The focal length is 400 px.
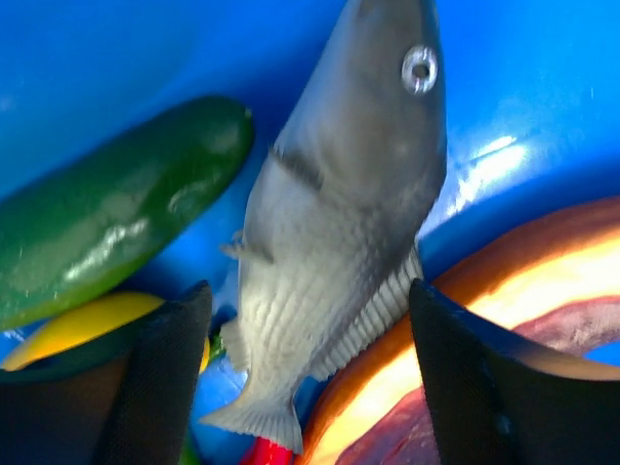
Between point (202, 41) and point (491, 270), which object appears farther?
point (491, 270)

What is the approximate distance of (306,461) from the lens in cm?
22.0

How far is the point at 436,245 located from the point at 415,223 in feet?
0.12

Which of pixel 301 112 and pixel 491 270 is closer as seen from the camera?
pixel 301 112

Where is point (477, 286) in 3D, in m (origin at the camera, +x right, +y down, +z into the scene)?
(0.064, 0.020, 0.153)

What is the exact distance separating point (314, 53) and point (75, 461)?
0.408ft

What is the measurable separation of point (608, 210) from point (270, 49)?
13.2 cm

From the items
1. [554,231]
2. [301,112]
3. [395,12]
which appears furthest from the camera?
[554,231]

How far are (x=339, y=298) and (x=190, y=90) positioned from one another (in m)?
0.09

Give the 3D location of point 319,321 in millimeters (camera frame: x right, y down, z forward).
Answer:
(3, 34, 154)

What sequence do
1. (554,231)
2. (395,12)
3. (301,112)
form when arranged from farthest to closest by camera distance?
(554,231) > (301,112) > (395,12)

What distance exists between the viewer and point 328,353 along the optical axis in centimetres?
17.6

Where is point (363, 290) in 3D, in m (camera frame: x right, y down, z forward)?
(0.020, 0.021, 0.150)

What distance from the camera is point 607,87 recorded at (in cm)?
13.1

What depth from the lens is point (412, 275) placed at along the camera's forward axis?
0.531 feet

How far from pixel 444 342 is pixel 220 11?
0.12m

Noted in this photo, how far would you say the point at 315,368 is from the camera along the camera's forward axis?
180 millimetres

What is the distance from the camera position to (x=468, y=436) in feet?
0.30

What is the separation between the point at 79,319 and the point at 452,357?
0.469 feet

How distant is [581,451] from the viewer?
57 millimetres

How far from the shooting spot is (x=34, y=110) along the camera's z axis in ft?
0.48

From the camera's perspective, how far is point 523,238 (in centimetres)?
15.2

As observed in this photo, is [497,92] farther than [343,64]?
Yes
